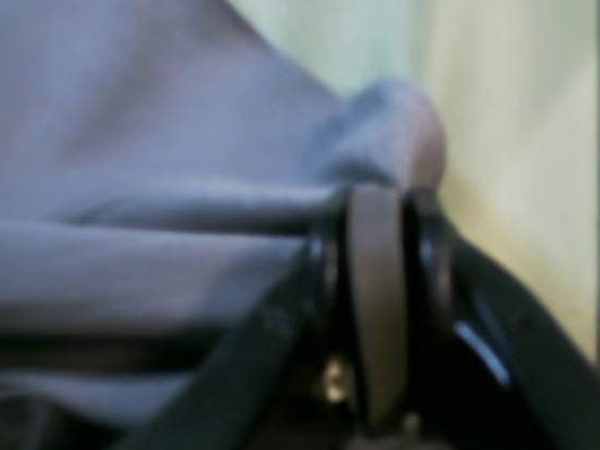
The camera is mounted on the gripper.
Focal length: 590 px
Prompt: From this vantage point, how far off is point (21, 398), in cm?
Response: 14.9 centimetres

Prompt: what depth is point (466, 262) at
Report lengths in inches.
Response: 3.7 inches

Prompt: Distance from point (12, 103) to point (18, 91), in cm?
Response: 0.4 centimetres

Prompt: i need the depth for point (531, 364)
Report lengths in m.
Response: 0.070 metres

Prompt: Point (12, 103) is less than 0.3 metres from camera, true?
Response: yes

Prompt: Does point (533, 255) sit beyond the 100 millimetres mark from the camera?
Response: yes

